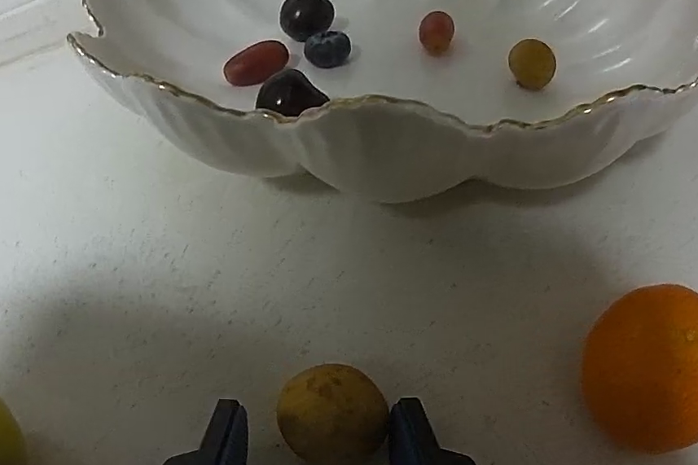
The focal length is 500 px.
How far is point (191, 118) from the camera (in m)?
0.125
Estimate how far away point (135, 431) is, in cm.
13.7
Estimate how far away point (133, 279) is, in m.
0.173
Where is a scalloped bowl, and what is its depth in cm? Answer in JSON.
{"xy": [412, 123], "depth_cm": 10.2}
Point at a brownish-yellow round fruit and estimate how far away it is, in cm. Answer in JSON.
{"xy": [331, 414], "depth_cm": 11.1}
